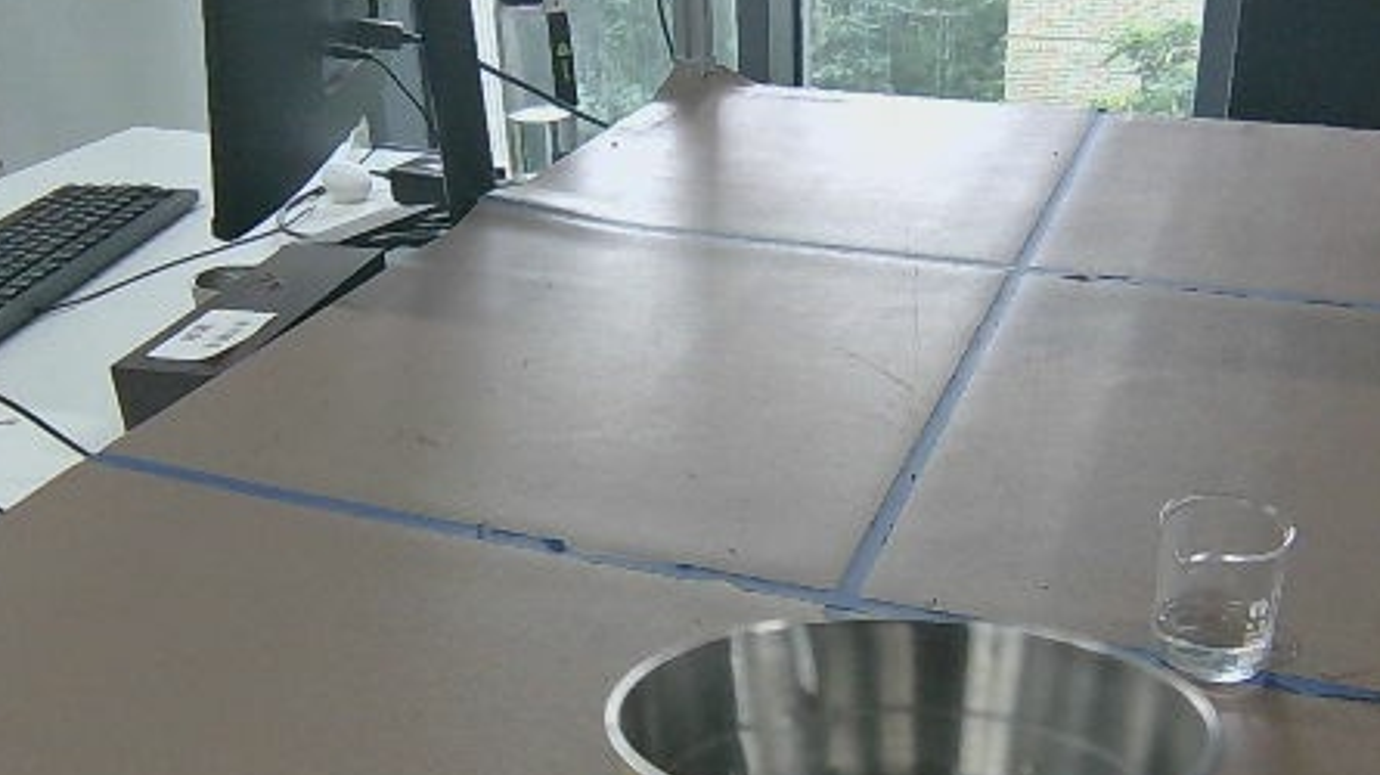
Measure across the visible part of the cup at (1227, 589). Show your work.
True size ~ 4.5 cm
Endpoints: (1159, 585), (1279, 593)
Size in pixels = sqrt((1279 - 1159)**2 + (593 - 585)**2) = 120 px
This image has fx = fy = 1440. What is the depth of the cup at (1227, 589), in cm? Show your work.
Distance = focal length * true size / size in pixels = 1440 * 4.5 / 120 = 54.0 cm
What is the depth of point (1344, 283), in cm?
91.5
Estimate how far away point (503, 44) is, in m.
1.322
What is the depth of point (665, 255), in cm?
97.6
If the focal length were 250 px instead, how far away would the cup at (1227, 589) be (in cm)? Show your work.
Distance = focal length * true size / size in pixels = 250 * 4.5 / 120 = 9.4 cm
